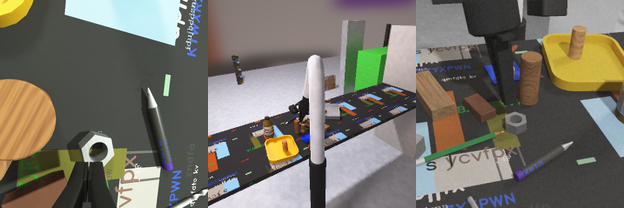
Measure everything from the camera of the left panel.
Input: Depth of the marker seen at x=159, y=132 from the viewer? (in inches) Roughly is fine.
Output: 7
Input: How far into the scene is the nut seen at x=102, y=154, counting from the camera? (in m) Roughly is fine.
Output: 0.16
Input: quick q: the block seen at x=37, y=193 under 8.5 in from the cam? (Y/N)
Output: Y.
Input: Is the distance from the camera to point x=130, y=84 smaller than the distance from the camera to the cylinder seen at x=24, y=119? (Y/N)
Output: N.
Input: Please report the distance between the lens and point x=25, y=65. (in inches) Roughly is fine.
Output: 5
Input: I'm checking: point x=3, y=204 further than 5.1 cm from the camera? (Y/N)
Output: Y.
